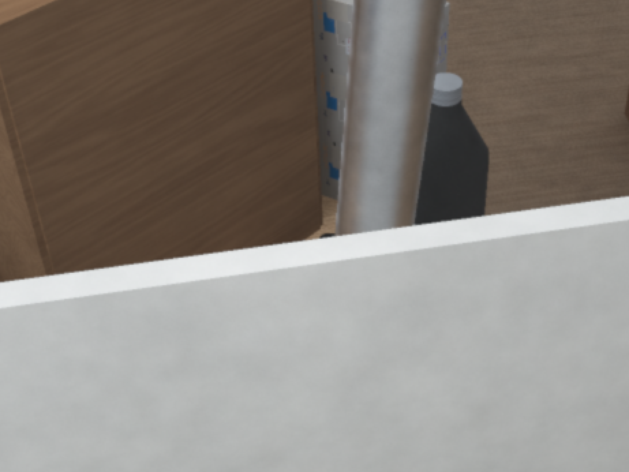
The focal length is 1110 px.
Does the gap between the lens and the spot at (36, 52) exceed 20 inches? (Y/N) Y
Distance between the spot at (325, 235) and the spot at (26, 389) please The spot at (26, 389) lies at a distance from the spot at (325, 235) of about 27.2 inches.
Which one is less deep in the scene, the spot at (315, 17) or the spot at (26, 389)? The nearer to the camera, of the spot at (315, 17) and the spot at (26, 389), is the spot at (26, 389).
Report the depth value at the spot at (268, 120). The spot at (268, 120) has a depth from the camera of 45.4 inches.
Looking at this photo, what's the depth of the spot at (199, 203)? In this image, the depth of the spot at (199, 203) is roughly 44.7 inches.
